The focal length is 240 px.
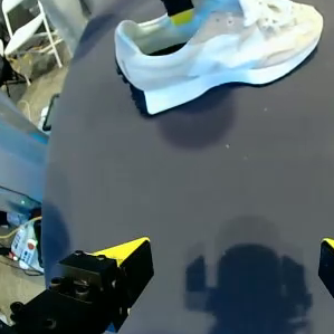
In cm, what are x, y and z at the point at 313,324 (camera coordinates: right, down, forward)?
(14.4, 18.0, 17.9)

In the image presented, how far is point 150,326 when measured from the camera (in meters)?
0.242

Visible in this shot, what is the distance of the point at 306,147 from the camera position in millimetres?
237

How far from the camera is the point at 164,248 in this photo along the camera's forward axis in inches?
10.32

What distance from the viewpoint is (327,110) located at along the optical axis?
0.785 ft

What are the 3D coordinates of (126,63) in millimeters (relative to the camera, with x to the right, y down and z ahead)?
(-55, -121, 262)

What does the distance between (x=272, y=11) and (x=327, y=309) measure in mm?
355

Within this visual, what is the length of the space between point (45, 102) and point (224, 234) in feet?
6.133

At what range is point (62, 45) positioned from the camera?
184.1cm

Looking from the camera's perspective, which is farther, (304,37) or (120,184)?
(120,184)

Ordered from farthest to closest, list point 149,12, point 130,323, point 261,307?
point 149,12
point 130,323
point 261,307

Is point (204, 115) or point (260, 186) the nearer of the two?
point (260, 186)

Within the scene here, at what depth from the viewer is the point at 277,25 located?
0.212 m

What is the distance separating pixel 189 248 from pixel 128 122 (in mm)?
190

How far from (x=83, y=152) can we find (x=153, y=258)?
0.611 ft

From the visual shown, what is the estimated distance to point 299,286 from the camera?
199 mm

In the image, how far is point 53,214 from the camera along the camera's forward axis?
0.333 meters
